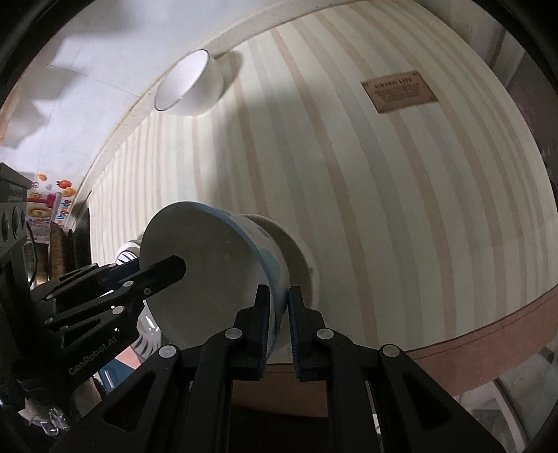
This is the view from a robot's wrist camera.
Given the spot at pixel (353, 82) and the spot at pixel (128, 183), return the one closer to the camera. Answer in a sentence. I'd say the spot at pixel (353, 82).
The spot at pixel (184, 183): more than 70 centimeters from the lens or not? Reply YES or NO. NO
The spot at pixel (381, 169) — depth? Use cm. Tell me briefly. Estimated at 17.5 centimeters.
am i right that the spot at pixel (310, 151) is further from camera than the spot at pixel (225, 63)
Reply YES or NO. NO
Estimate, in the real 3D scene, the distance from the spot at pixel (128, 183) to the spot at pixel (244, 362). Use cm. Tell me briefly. ~45.1 centimeters
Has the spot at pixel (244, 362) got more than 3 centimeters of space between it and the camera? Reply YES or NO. YES
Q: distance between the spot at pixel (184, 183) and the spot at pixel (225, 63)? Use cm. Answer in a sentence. They're about 21.2 centimeters apart.
